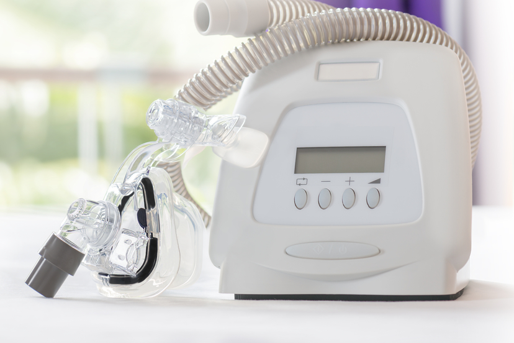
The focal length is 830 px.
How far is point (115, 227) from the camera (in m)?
0.53
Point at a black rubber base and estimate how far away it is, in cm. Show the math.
Position in the image: (342, 297)
Edge pixels: (234, 297), (459, 296)
Size in the image = √((459 − 234)² + (297 − 296)²) = 225 px
True size ≈ 14.8 cm
Distance = focal length × true size ÷ size in the image = 830 × 14.8 ÷ 225 = 54.6 cm
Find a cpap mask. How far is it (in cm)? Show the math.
Position in the image: (144, 211)
Edge pixels: (53, 295), (236, 114)
Size in the image = √((236 − 53)² + (295 − 114)²) = 257 px
True size ≈ 16.6 cm
Distance = focal length × true size ÷ size in the image = 830 × 16.6 ÷ 257 = 53.6 cm
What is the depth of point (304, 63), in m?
0.58
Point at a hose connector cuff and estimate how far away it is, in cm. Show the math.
Position in the image: (233, 14)
Edge pixels: (195, 18), (269, 11)
Size in the image = √((269 − 195)² + (18 − 11)²) = 74 px
True size ≈ 5.3 cm
Distance = focal length × true size ÷ size in the image = 830 × 5.3 ÷ 74 = 59.4 cm
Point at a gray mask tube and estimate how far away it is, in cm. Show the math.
Position in the image: (54, 266)
Edge pixels: (37, 291), (69, 243)
Size in the image = √((69 − 37)² + (291 − 243)²) = 58 px
True size ≈ 3.6 cm
Distance = focal length × true size ÷ size in the image = 830 × 3.6 ÷ 58 = 51.5 cm
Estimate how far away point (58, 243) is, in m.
0.52
